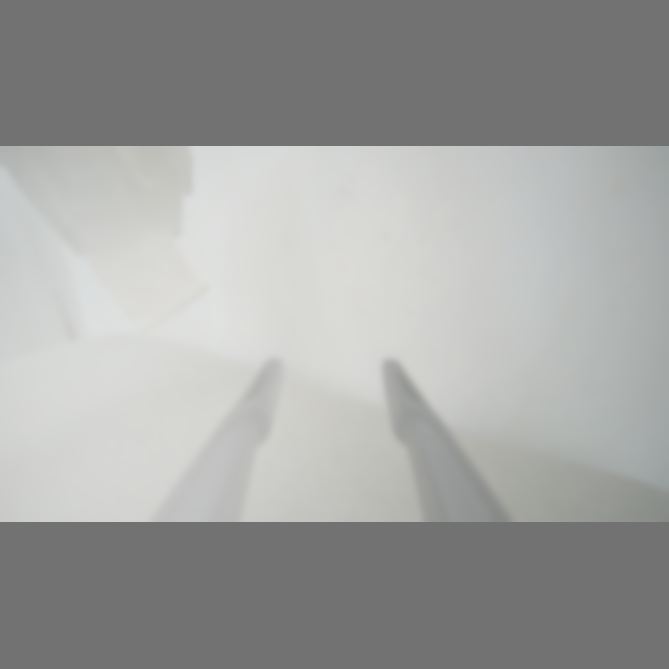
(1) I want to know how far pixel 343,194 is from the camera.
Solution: approximately 45.1 centimetres
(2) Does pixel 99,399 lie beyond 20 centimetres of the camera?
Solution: yep
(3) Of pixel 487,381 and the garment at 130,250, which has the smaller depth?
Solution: the garment at 130,250
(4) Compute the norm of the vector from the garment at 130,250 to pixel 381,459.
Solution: approximately 39.2 centimetres
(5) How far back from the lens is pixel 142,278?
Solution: approximately 32.1 centimetres
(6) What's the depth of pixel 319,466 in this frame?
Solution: approximately 27.0 centimetres
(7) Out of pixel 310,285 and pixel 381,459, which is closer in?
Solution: pixel 381,459
